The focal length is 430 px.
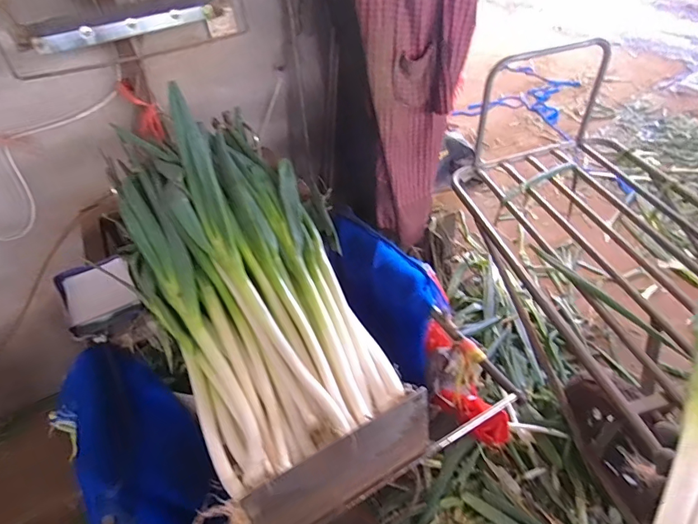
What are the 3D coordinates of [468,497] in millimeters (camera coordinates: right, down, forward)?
(385, 759, 1392)

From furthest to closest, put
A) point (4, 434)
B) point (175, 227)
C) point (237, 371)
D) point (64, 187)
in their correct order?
point (4, 434), point (64, 187), point (175, 227), point (237, 371)

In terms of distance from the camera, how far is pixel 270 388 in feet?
2.27

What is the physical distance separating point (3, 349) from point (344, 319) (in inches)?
65.65

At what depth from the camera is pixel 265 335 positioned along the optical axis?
0.70 meters

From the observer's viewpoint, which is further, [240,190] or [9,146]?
[9,146]

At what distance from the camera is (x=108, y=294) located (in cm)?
106.9

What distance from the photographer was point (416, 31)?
4.069 ft

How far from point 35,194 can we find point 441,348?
1386mm

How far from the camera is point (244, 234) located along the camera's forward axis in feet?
2.65

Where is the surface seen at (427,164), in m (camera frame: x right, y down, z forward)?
(0.281, -0.353, 1.538)

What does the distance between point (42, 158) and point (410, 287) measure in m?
1.26

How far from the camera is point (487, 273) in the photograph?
2.13m

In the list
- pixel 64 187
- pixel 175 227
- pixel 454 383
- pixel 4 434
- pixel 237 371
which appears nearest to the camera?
pixel 237 371

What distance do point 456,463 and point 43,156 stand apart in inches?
66.82

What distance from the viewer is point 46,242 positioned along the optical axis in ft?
4.80

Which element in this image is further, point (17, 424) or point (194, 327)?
point (17, 424)

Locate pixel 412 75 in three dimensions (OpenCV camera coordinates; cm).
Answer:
(19.6, -57.6, 131.1)

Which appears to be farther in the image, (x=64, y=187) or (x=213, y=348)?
(x=64, y=187)

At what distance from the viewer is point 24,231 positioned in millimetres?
1421

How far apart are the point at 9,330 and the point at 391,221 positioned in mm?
1527

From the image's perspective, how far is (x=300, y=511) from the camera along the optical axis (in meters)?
0.66

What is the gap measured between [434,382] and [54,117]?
1.42 m
